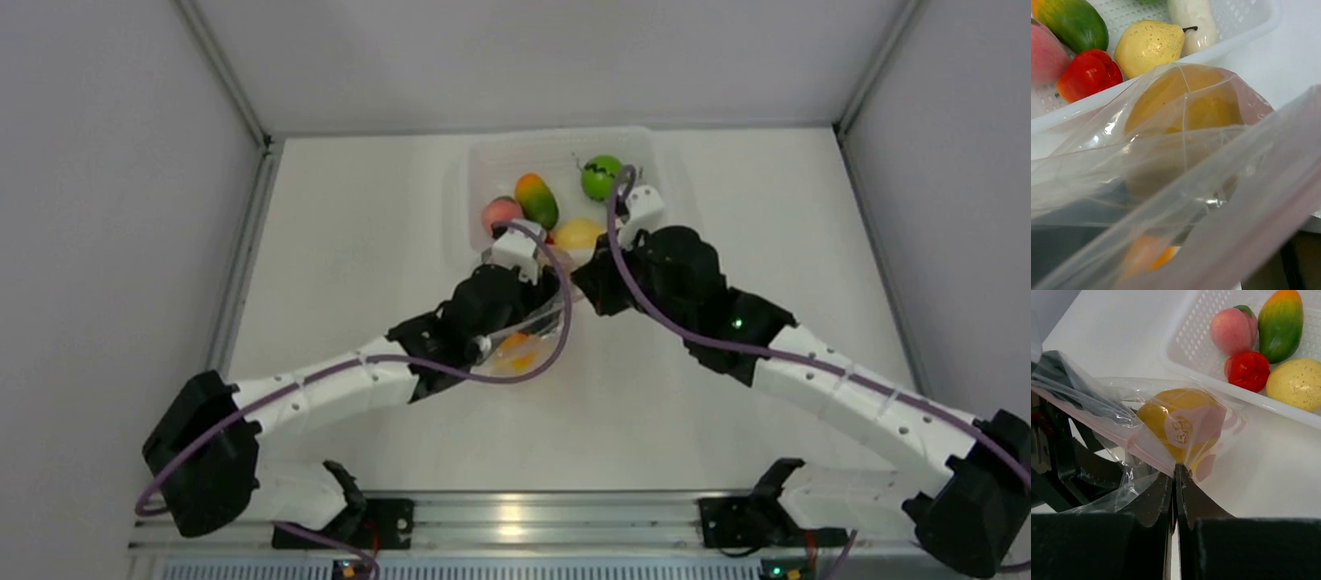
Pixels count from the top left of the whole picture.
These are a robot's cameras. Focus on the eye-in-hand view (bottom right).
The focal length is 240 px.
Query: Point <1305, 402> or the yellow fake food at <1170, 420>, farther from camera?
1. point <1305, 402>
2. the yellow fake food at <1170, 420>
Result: 1
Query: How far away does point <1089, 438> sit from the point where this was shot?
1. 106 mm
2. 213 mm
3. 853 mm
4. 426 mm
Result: 2
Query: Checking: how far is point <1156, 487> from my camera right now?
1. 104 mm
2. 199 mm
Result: 1
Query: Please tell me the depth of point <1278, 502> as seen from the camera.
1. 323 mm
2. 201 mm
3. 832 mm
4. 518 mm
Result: 1
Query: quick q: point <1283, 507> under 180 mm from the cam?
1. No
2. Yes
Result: 1
